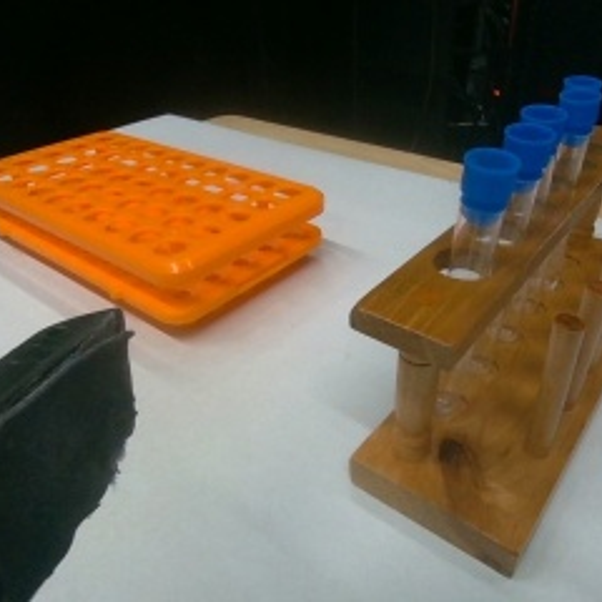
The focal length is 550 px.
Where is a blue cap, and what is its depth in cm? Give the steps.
Location: (490, 164)
Edge pixels: (462, 180), (512, 180)
Size in the image = 512 - 462 = 50 px
Actual size ≈ 1.4 cm
Distance = focal length × actual size / size in the image = 550 × 1.4 / 50 = 15.4 cm
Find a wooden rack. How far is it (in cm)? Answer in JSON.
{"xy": [465, 467], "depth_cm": 20.1}
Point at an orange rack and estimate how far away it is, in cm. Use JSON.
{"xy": [174, 227], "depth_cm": 31.4}
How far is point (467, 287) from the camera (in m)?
0.175
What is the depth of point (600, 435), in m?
0.232
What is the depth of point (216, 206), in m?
0.329
